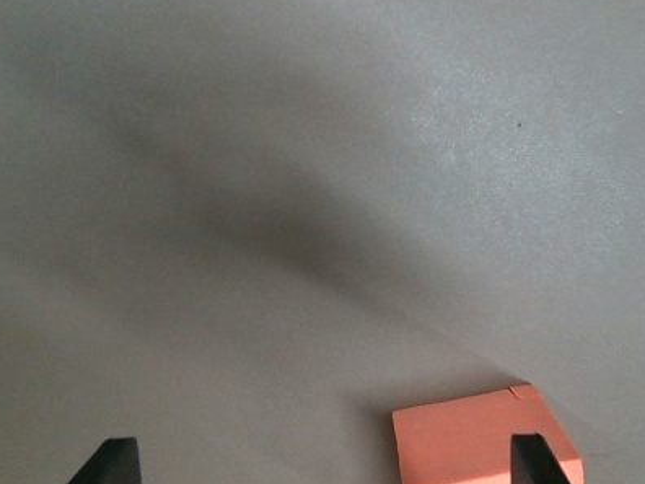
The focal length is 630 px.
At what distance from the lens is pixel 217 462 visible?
281 millimetres

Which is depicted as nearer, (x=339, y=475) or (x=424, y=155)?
(x=424, y=155)

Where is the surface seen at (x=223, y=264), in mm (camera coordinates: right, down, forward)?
(-40, 9, 261)

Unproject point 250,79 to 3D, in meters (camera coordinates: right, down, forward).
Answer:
(-0.028, -0.063, 0.244)

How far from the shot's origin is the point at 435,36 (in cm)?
23.6

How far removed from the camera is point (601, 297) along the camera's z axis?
0.256 meters

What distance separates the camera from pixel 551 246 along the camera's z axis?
25.2 cm

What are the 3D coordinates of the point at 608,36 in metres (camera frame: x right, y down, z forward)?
(0.110, -0.079, 0.232)

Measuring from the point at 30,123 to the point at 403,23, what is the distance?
0.493ft

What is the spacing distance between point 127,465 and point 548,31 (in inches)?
8.03

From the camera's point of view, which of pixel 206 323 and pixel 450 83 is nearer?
pixel 450 83

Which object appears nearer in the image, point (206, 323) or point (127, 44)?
point (127, 44)

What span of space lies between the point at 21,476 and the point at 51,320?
0.244ft

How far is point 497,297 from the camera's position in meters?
0.258

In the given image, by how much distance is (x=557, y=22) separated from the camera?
0.232m

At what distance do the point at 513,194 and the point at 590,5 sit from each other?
7.8 cm

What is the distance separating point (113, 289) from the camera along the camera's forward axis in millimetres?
266

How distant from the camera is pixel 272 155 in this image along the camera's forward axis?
25.0 cm

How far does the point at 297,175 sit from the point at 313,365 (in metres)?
0.081

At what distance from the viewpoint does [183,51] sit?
0.243 m

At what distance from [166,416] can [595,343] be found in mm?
185
